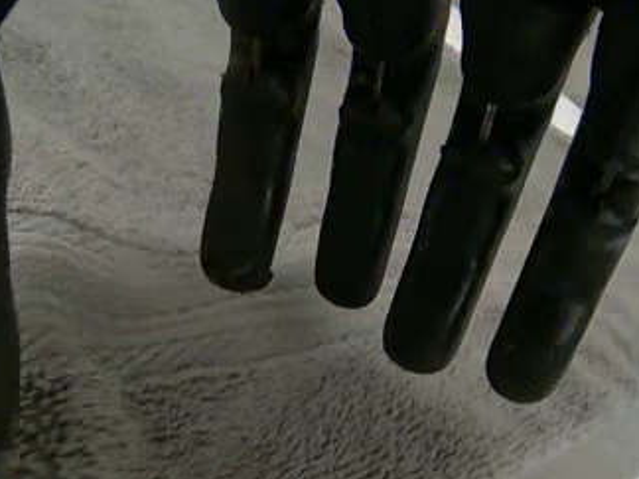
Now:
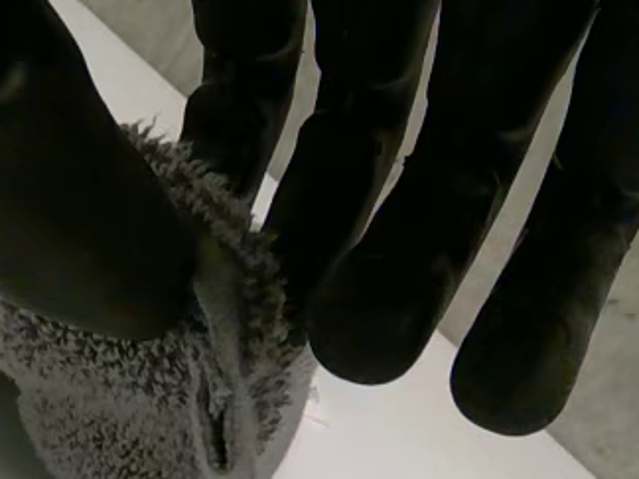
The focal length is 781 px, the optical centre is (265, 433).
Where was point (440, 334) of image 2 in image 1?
out of view
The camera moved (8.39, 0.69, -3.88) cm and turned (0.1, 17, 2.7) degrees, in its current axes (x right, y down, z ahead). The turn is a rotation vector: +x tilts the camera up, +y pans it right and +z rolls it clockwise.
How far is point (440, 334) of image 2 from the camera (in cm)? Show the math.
Same point in image 1: out of view, so can't triangulate
Estimated depth ~ 64.9 cm
